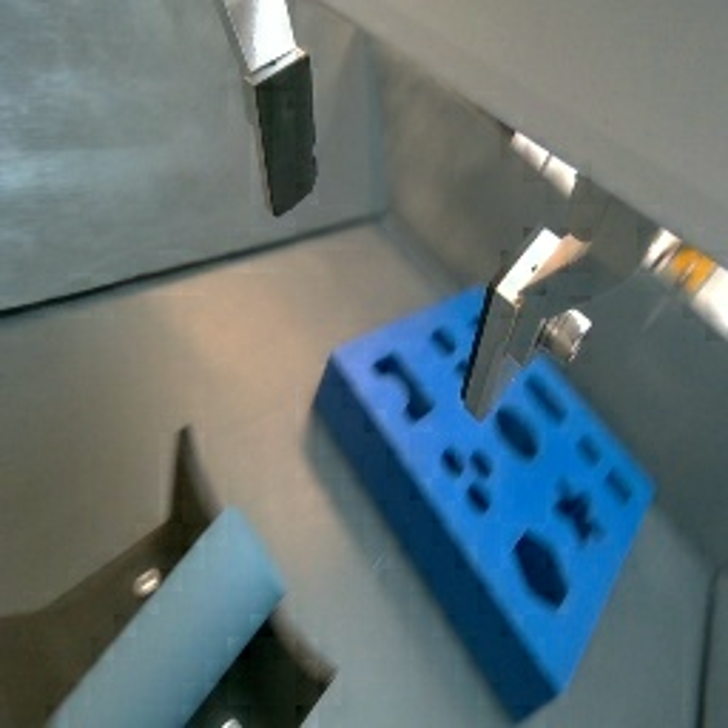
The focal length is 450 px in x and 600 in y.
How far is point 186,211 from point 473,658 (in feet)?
1.190

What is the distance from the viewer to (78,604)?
0.231m

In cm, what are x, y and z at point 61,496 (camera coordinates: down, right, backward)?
(5.9, -17.6, -26.3)

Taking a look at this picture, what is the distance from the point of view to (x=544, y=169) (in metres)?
0.504

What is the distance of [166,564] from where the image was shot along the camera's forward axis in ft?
0.843

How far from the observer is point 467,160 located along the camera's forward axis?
54.9 centimetres

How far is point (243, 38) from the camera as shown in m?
0.128

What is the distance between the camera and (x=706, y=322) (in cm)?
44.0

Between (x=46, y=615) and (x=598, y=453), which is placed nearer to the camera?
(x=46, y=615)

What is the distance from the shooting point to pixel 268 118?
138 millimetres

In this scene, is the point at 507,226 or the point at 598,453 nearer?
the point at 598,453

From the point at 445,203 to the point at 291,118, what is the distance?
460mm

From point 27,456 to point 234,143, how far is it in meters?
0.282

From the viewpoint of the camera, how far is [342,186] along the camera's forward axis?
0.555 m

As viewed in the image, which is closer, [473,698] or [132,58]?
[473,698]

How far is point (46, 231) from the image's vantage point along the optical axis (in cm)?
32.6

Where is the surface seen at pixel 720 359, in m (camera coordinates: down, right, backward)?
(-0.003, 0.363, -0.437)

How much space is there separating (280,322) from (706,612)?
0.459 metres

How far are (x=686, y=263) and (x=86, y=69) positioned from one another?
595 mm

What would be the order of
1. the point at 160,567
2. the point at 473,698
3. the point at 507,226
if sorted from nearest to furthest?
the point at 160,567 → the point at 473,698 → the point at 507,226

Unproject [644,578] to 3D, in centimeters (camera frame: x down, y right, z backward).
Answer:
(15.3, 27.4, -41.7)

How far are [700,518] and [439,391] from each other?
321mm

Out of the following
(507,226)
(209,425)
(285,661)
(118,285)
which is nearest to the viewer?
(285,661)
